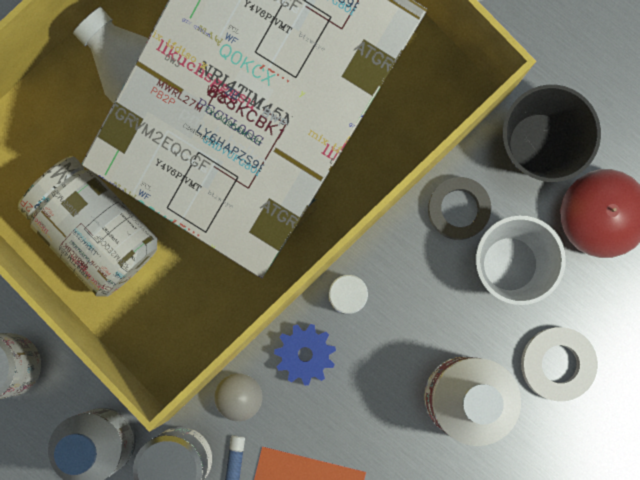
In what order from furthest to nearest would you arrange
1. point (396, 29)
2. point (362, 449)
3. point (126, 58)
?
point (362, 449) → point (126, 58) → point (396, 29)

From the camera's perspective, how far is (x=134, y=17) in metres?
1.452

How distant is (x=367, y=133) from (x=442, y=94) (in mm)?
72

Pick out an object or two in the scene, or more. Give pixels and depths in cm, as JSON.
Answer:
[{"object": "jar", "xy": [87, 226], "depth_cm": 137.3}, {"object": "ball", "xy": [238, 397], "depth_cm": 139.7}]

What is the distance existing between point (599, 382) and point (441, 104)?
10.62 inches

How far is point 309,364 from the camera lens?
1418 millimetres

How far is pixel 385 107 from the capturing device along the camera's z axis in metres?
1.448

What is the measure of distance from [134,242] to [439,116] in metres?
0.281

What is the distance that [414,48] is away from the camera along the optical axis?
4.761ft

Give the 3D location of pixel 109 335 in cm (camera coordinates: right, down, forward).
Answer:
(-17.7, 8.0, 143.6)

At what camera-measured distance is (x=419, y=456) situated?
56.48 inches

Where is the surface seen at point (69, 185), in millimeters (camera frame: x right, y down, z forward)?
(-202, -44, 1377)

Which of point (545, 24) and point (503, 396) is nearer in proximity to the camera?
point (503, 396)

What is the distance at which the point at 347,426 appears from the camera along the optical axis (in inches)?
56.53

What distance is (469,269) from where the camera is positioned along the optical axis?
4.736 feet

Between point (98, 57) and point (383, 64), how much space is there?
24.1cm

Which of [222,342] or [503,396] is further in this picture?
[222,342]

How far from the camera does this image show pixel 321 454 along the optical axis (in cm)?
143.4
